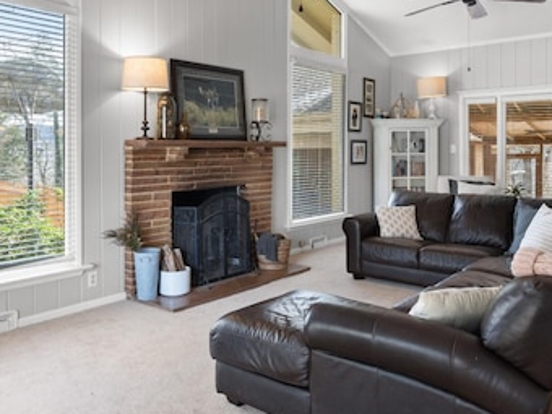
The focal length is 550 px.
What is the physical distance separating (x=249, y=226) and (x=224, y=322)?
2840mm

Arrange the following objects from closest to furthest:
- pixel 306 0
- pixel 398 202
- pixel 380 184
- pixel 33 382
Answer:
pixel 33 382 → pixel 398 202 → pixel 306 0 → pixel 380 184

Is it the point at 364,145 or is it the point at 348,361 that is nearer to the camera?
the point at 348,361

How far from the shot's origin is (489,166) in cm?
744

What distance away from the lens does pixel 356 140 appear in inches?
293

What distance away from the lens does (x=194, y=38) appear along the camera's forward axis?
4996 mm

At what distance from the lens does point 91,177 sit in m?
4.25

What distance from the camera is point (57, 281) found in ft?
13.3

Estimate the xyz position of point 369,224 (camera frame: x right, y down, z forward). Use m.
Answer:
(0.88, 0.16, 5.17)

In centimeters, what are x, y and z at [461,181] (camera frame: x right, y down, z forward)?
(225, -32, 663)

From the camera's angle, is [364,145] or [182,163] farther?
[364,145]

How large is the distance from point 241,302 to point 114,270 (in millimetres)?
1059

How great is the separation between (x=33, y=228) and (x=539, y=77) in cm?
612

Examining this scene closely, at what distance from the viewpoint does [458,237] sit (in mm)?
4956

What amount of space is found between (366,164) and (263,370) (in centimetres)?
555

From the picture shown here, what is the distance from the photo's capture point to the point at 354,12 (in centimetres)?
718

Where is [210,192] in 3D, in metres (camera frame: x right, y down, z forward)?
(-0.61, -0.14, 5.10)

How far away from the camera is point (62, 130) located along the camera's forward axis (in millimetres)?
4095

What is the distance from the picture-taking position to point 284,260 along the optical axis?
5.58 metres

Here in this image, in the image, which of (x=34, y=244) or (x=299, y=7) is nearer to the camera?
(x=34, y=244)

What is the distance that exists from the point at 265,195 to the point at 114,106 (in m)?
1.97

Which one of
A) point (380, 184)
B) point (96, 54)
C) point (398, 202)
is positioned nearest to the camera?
point (96, 54)

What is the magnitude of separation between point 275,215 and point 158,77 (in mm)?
2308
